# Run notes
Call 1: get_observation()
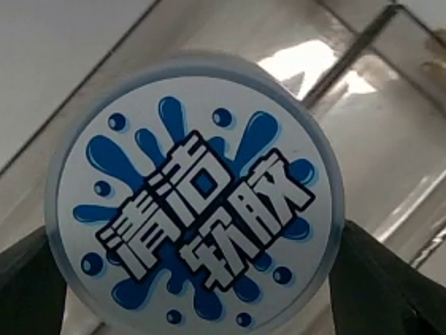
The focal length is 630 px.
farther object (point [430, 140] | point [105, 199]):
point [430, 140]
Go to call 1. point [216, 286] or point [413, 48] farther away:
point [413, 48]
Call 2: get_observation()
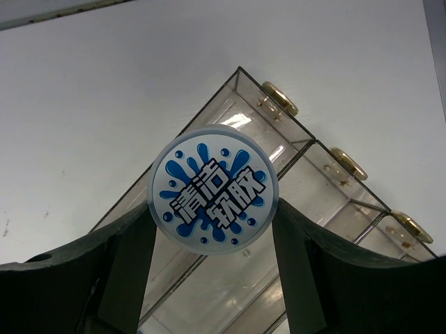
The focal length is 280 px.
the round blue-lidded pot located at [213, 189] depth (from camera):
134 mm
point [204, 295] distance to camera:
272 mm
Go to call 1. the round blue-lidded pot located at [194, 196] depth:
133 mm
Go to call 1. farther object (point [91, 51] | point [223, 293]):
point [91, 51]
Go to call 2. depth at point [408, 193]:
275 mm
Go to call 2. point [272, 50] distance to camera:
268 mm
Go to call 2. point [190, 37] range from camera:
265 mm
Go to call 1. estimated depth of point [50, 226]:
134 mm
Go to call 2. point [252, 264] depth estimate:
272 mm
